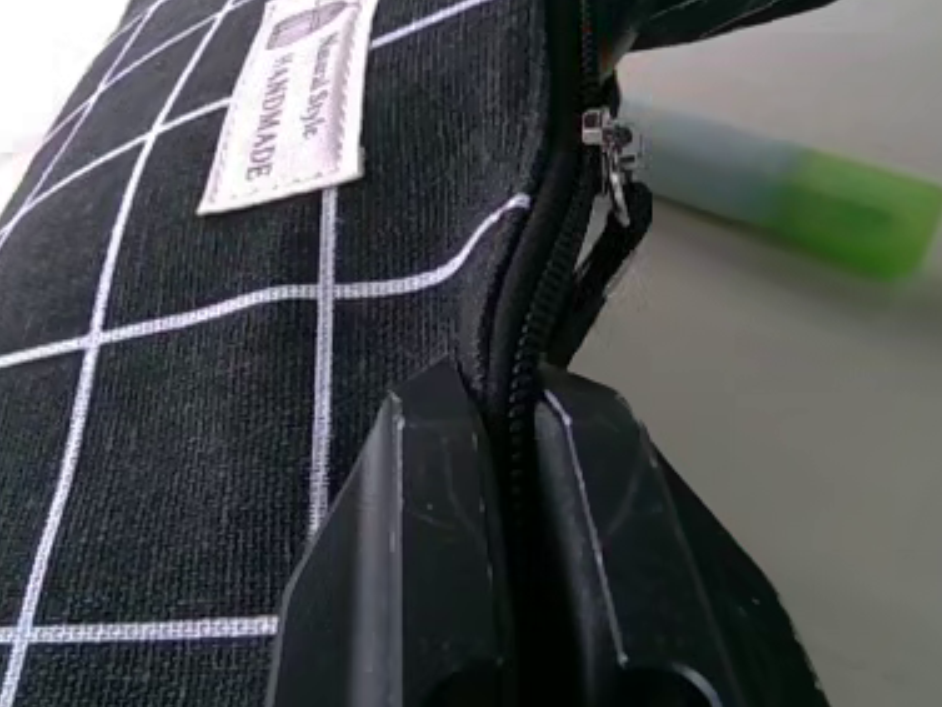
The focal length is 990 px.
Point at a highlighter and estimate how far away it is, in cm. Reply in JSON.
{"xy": [788, 201], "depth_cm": 22.5}
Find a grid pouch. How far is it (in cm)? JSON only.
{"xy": [116, 478], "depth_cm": 12.2}
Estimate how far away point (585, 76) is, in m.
0.127
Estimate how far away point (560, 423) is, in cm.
8.0
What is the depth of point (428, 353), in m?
0.112
